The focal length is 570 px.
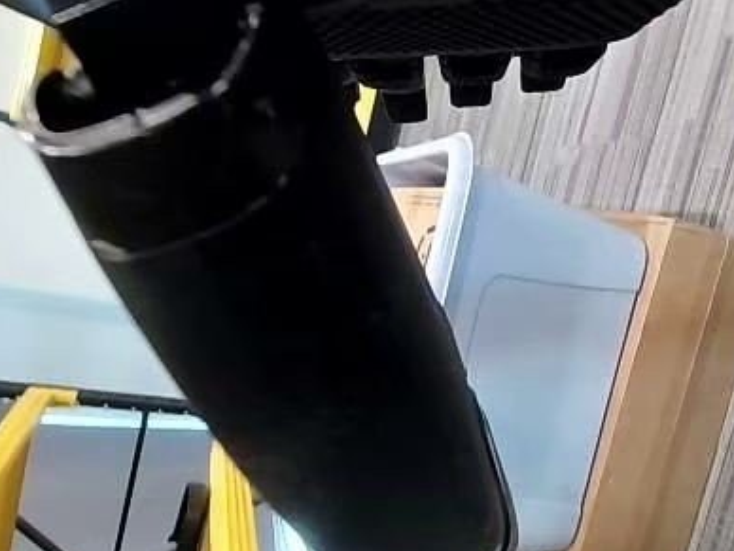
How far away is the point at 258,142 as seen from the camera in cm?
6.3

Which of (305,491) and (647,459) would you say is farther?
(647,459)

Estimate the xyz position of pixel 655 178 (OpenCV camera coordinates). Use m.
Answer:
(0.498, -0.166, 0.938)

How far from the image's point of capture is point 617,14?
6.7 cm

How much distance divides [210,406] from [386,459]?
0.026m

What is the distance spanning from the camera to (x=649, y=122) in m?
0.975

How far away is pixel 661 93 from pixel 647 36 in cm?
14.2

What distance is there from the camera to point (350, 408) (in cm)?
8.0

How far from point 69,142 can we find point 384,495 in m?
0.064

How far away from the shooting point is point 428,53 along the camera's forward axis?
8.3cm

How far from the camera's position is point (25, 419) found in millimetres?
1213

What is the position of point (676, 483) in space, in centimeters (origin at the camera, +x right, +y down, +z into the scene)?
(41.0, 27.5, 73.0)

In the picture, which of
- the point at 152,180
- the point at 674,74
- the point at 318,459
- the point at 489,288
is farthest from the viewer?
the point at 674,74

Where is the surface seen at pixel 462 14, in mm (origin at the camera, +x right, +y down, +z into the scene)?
(12, -32, 69)

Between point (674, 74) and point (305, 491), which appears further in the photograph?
point (674, 74)

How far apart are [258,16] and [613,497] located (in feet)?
2.602

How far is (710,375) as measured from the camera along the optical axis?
2.364 ft

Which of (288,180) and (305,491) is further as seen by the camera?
(305,491)

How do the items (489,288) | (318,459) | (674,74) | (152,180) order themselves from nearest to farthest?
(152,180)
(318,459)
(489,288)
(674,74)

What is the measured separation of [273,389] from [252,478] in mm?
21

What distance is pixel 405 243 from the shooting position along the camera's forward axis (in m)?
0.080

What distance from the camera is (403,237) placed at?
0.080 metres

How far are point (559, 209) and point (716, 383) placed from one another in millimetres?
329
